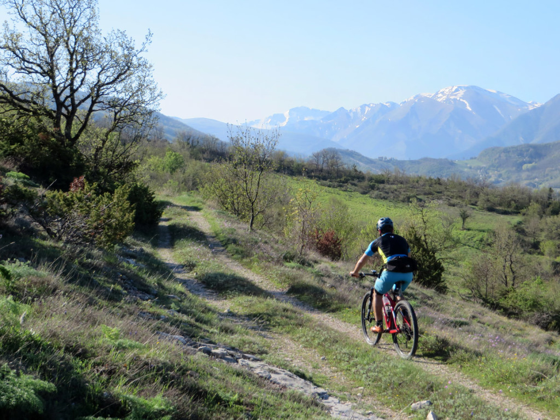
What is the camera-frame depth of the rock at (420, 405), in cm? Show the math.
Edges: (410, 408), (431, 402)
Real size across the line of sight ≈ 31.4 cm
Size in pixels = √((431 − 410)² + (408 − 402)²) = 22 px
Focal length ≈ 360 px
Depth = focal length × real size ÷ size in pixels = 360 × 31.4 ÷ 22 = 513.8 cm
